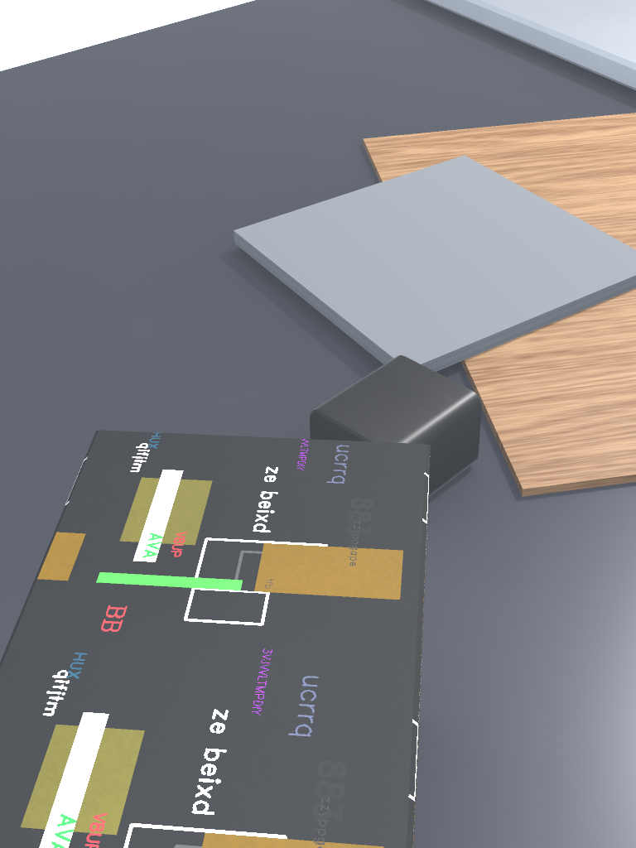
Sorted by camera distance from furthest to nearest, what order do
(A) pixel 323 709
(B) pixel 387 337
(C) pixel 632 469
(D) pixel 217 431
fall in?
(B) pixel 387 337, (D) pixel 217 431, (C) pixel 632 469, (A) pixel 323 709

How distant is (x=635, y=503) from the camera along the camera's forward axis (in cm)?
30.3

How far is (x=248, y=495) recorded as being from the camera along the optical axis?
0.193m

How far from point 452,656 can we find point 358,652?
0.104 meters

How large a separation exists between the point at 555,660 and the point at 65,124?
1.172 feet

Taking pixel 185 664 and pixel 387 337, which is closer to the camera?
pixel 185 664

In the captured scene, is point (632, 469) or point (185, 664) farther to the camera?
point (632, 469)

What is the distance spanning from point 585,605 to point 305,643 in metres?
0.128

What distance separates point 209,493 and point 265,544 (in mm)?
16

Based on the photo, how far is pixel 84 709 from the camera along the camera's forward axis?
158 mm

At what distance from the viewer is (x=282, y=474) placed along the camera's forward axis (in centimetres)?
19.7

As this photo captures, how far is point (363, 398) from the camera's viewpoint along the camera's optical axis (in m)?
0.302

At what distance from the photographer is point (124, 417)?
13.38 inches

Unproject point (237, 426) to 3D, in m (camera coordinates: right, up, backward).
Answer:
(-0.024, -0.001, -0.335)

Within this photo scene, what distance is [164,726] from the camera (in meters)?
0.156

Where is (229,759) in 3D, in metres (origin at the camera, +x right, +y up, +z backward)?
(-0.012, -0.045, -0.151)

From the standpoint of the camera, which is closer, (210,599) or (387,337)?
(210,599)

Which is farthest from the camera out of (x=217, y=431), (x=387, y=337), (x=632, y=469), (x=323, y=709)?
(x=387, y=337)

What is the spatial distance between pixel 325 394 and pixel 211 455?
147 millimetres

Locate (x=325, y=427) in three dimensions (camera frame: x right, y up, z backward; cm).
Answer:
(0.2, -0.1, -29.9)

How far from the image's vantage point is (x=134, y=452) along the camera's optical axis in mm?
203

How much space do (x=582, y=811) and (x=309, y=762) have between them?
0.340 feet

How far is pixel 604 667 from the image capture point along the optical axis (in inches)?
10.24
